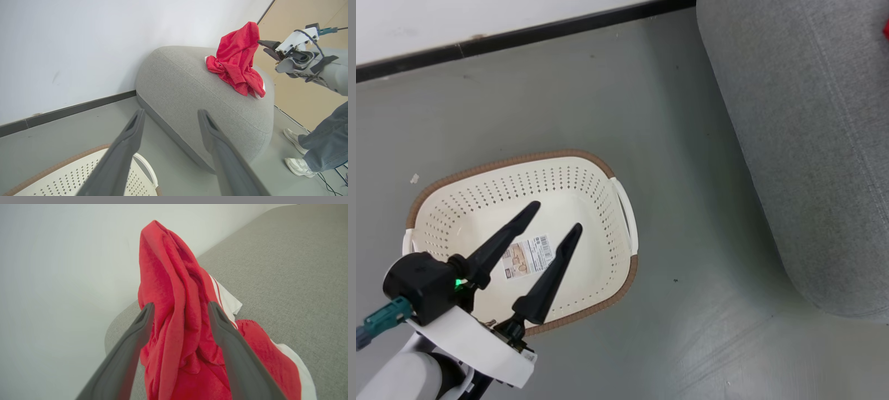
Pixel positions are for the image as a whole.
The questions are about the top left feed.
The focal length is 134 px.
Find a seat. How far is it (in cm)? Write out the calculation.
Position in the image: (190, 90)
Endpoints: (160, 47), (263, 150)
Apparent size = √((263 - 160)² + (150 - 47)²) = 146 px
Actual size ≈ 50.4 cm
Depth = focal length × actual size / apparent size = 134 × 50.4 / 146 = 46.3 cm
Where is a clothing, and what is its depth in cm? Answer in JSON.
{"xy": [236, 62], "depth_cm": 43.2}
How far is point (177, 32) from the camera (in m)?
0.63
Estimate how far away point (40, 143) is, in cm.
38.7
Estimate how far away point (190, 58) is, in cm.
51.4
